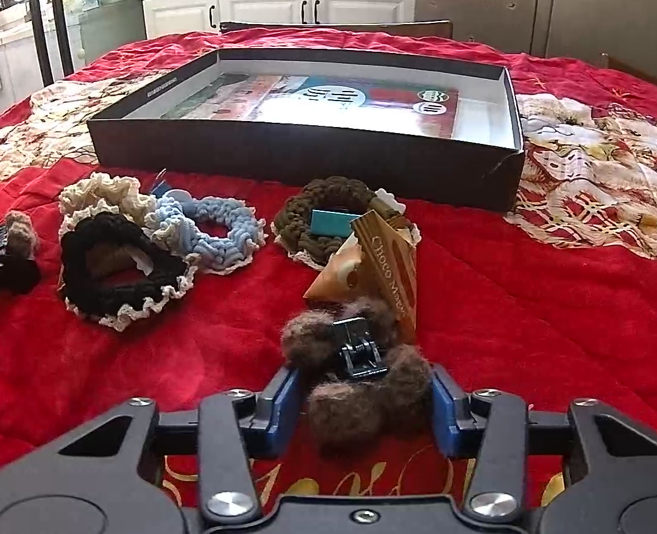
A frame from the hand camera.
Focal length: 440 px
From this vantage point, how far off is the point at [319, 52] in centimetres? Just the number.
Answer:
43.3
From this vantage point, how far off is the point at [653, 294] in centimetres? Just the number.
Answer:
19.1
From this vantage point, how far off is the point at [353, 440] in centimetres? Just the number.
Answer:
13.5
From this vantage point, how far off is the point at [349, 348] in centimetres? Just the number.
Answer:
13.5
From this vantage point, how far off is the point at [395, 209] in centimetres? Just the number.
Answer:
24.0
From this vantage point, how far off is the point at [595, 180] in centimetres? Just the number.
Answer:
27.7
What's the straight distance from the point at [653, 294] over to the point at [262, 306] in centimetres? Just the number.
Answer:
20.0
how far is it the point at [349, 348] to the point at [595, 180]
Measure in centimetres. Just the number.
Answer:
24.8
